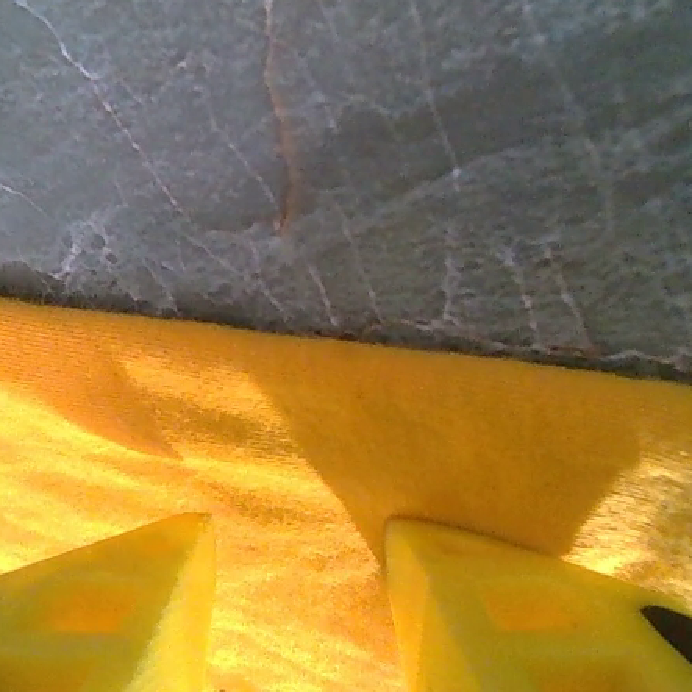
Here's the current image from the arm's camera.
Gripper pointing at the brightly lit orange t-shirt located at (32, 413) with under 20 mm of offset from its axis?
No.

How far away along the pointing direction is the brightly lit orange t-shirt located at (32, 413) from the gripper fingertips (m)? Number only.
0.012

